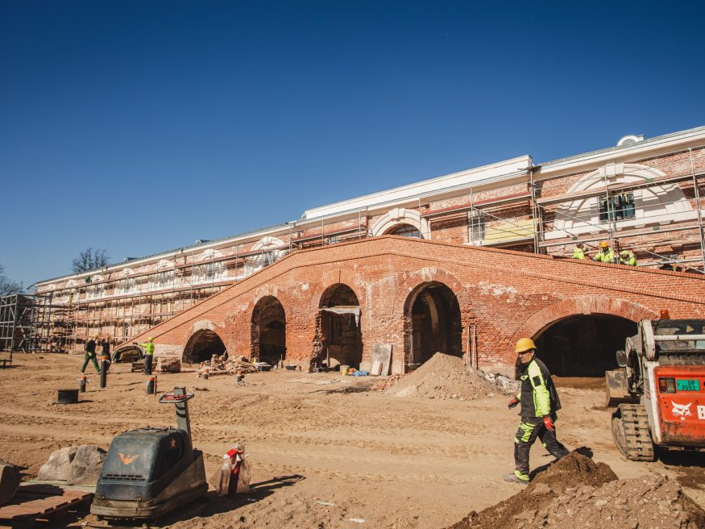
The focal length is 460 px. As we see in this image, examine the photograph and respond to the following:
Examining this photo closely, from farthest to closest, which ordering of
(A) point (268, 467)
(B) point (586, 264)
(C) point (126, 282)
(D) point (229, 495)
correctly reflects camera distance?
(C) point (126, 282) → (B) point (586, 264) → (A) point (268, 467) → (D) point (229, 495)

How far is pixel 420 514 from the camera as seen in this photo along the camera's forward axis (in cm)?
497

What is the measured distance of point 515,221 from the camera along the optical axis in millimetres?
20104

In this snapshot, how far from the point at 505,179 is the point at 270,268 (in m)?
11.4

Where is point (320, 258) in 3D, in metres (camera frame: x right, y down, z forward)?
(-1.42, -0.26, 20.41)

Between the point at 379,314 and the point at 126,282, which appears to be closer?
the point at 379,314

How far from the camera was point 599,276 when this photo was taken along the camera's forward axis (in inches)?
527

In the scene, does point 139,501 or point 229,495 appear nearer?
point 139,501

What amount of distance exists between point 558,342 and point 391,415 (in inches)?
410

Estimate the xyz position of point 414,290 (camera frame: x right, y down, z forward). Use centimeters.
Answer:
(236, 100, 1756)

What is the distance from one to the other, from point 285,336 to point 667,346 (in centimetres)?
1849

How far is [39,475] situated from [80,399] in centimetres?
854

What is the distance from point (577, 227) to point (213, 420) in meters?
15.2

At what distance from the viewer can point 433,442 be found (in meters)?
8.13

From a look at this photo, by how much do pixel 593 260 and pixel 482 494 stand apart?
10323 mm

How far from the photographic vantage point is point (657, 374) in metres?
6.26

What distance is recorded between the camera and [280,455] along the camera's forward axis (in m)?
7.48

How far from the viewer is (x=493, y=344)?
15.3 metres

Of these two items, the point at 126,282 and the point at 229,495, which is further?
the point at 126,282

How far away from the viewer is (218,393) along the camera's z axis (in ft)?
45.8

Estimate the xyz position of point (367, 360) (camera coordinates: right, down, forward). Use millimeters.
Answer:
(561, 3714, 17838)

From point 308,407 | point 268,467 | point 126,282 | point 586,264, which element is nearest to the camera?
point 268,467

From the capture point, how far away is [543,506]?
425cm
